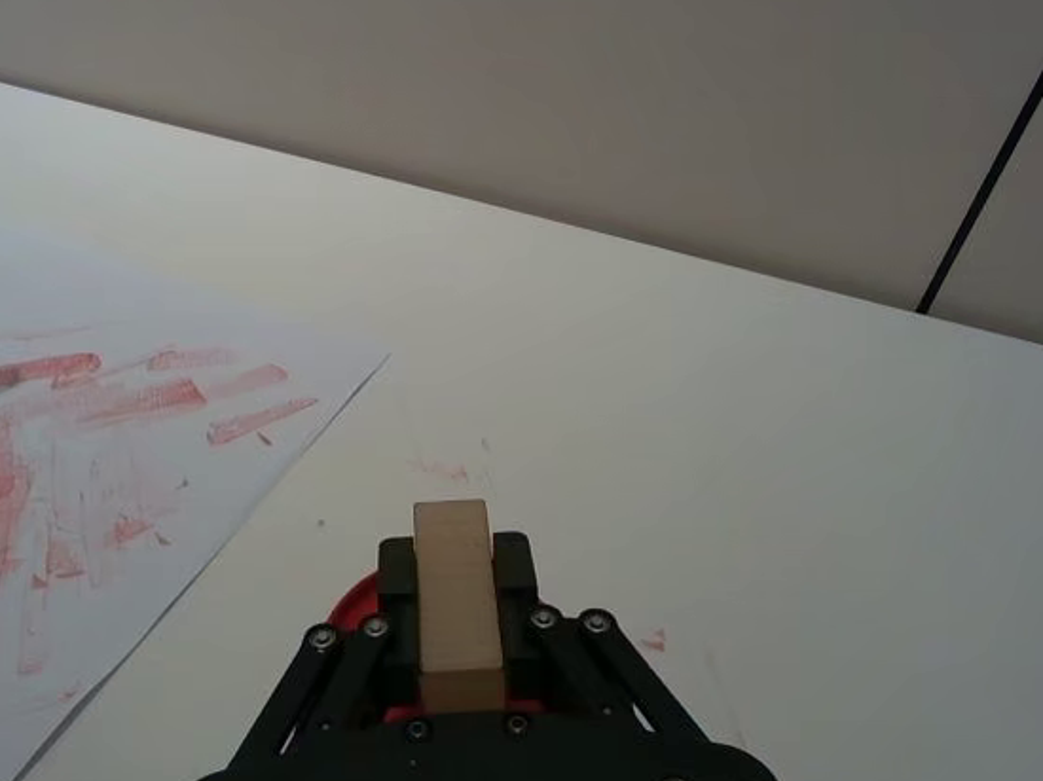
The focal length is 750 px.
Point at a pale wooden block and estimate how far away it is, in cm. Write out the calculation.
Position in the image: (456, 611)
Opposite edges: (418, 608), (497, 604)
Span in the image = √((497 − 418)² + (608 − 604)²) = 79 px
Actual span ≈ 1.6 cm
Distance from the camera = focal length × actual span ÷ span in the image = 750 × 1.6 ÷ 79 = 15.2 cm
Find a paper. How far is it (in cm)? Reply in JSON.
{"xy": [2, 482], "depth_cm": 24.7}
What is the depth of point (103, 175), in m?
0.422
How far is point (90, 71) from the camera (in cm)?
49.8
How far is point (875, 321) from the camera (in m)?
0.344
